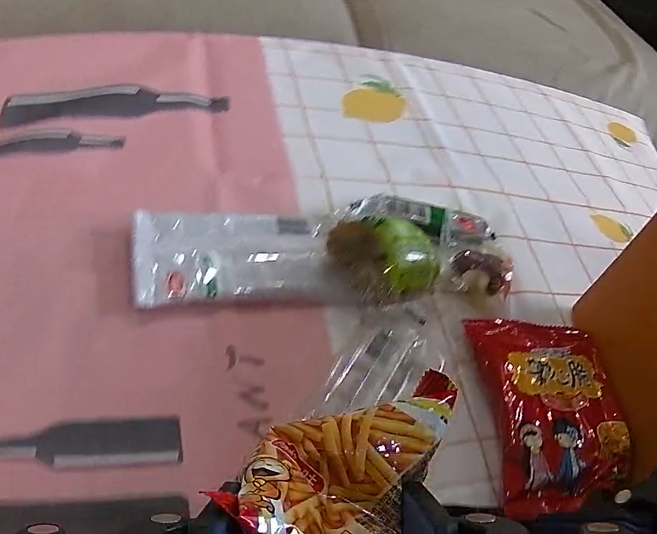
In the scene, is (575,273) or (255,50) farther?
(255,50)

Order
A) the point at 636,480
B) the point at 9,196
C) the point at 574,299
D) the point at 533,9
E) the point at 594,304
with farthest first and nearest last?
the point at 533,9, the point at 574,299, the point at 594,304, the point at 9,196, the point at 636,480

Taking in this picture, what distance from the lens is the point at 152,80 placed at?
1.356ft

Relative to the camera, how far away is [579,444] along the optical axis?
26.3cm

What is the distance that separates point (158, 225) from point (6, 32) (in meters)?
0.32

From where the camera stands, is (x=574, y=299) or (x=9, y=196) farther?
(x=574, y=299)

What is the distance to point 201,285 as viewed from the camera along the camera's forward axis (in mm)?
287

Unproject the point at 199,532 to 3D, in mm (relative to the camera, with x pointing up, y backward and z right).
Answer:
(-52, -100, -26)

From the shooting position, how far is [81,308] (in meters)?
0.27

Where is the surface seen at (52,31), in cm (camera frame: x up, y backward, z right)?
(22.9, -44.7, -25.1)

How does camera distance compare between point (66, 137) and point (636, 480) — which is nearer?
point (636, 480)

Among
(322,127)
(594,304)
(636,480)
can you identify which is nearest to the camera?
(636,480)

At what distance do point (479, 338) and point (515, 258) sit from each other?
10.1cm

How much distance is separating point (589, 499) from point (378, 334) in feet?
0.46

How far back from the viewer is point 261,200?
351mm

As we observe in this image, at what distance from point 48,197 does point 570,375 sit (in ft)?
1.07

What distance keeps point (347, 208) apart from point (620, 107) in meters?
0.55

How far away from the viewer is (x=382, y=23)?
607mm

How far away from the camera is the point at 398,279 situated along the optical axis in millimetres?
284

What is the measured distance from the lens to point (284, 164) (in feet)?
1.24

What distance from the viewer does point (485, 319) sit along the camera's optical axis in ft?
1.04

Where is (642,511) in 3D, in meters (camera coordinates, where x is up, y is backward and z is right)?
(-0.083, -0.164, 0.114)

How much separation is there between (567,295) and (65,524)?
34.2 centimetres
